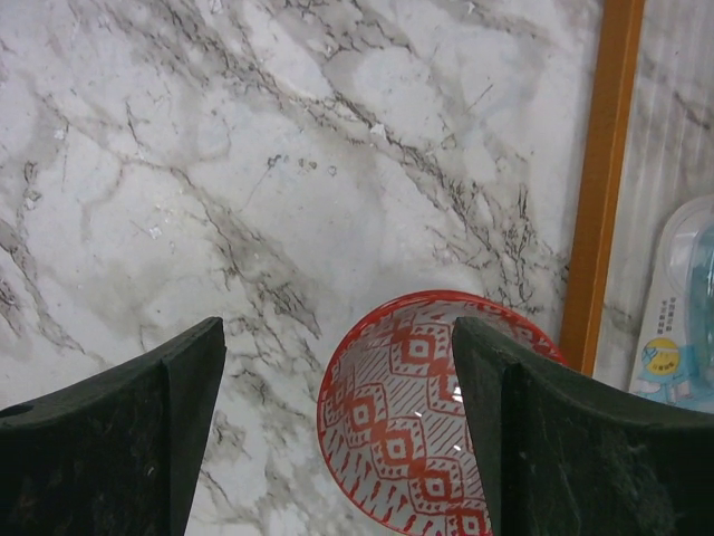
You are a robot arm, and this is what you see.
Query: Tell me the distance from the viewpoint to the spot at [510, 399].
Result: 96 mm
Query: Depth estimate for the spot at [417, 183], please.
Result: 265 mm
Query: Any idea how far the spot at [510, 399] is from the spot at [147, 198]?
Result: 246 mm
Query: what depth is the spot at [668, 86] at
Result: 262 mm
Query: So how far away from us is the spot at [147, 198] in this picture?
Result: 266 mm
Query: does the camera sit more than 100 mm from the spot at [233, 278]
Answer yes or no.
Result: Yes
